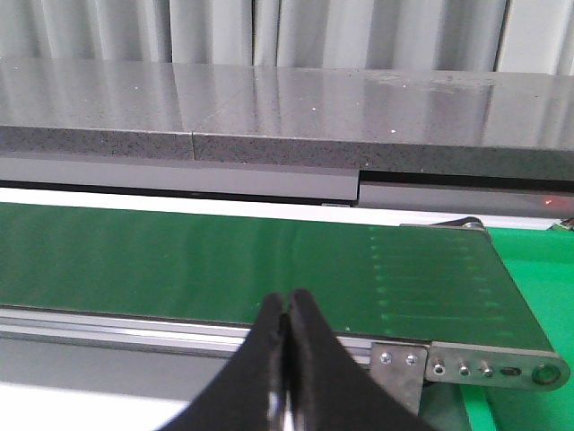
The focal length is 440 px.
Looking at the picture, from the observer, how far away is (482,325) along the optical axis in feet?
0.939

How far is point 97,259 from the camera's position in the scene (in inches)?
13.90

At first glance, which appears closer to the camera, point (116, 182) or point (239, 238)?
point (239, 238)

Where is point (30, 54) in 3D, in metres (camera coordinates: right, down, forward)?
(-0.703, -0.417, 1.232)

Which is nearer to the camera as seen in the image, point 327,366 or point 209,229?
point 327,366

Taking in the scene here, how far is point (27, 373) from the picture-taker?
341 millimetres

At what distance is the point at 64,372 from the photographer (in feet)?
1.126

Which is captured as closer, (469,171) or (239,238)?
(239,238)

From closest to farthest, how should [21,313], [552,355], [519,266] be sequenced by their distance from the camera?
[552,355], [21,313], [519,266]

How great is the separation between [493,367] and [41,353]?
1.100 feet

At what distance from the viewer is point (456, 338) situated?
0.904 feet

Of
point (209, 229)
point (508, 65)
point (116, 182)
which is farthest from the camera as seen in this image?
point (508, 65)

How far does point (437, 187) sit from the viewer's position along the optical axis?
58.3 cm

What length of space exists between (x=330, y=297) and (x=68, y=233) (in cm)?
23.8

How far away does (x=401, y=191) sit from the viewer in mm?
590

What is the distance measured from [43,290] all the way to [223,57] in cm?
91.9

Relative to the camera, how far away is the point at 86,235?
386 mm

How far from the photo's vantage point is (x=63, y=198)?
61.5cm

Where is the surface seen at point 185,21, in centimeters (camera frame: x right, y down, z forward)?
(-24.7, -45.6, 111.0)

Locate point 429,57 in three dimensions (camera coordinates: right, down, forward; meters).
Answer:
(0.349, -0.353, 1.068)

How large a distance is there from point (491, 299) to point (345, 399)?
28.0 centimetres

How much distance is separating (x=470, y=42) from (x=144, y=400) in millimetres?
1071

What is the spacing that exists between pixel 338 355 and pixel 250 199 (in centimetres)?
53.9
